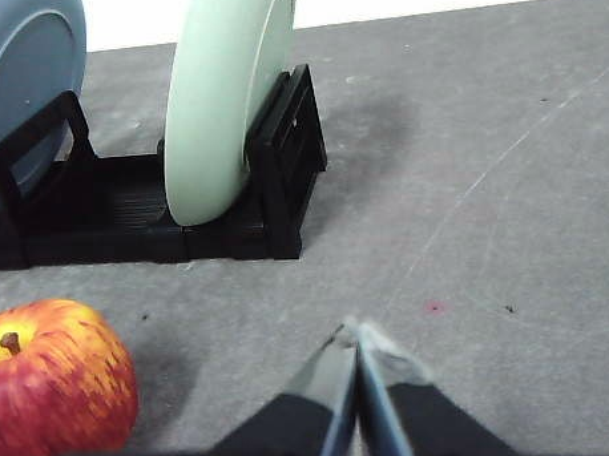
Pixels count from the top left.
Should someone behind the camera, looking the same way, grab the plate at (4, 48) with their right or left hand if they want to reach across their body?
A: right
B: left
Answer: A
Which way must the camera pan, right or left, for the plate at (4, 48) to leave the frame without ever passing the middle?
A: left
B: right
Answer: B
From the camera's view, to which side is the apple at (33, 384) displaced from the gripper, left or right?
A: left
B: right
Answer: A
